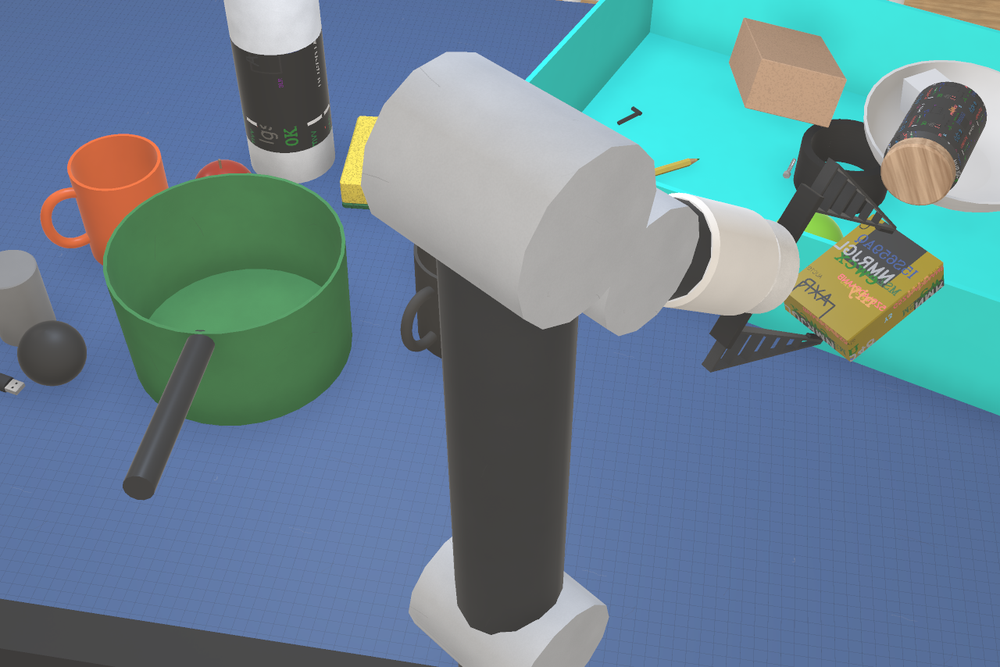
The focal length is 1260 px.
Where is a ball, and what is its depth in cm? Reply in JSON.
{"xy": [51, 353], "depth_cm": 105.6}
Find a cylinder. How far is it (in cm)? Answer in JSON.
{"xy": [21, 296], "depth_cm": 108.7}
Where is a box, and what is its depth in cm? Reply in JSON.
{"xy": [786, 73], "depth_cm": 124.4}
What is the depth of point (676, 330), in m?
1.148
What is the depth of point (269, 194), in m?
1.129
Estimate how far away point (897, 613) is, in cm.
94.3
